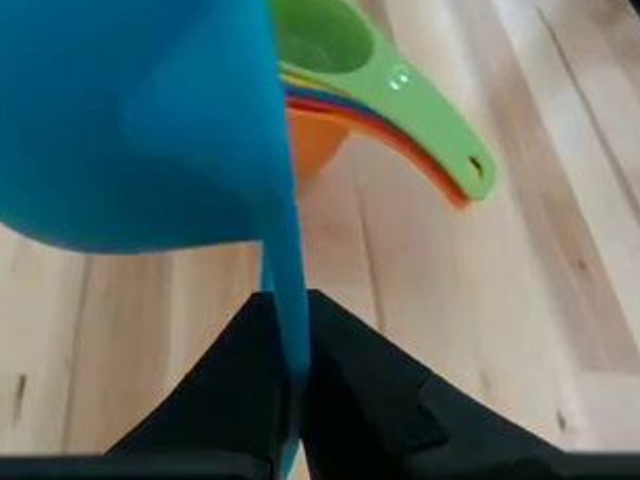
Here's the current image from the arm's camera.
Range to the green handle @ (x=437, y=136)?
11.1 inches
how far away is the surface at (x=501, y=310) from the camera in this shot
12.7 inches
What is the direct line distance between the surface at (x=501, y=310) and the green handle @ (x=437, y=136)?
3.6 inches
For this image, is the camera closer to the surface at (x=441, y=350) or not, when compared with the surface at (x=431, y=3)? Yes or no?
yes
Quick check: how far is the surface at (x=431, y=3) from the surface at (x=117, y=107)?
16.9 inches
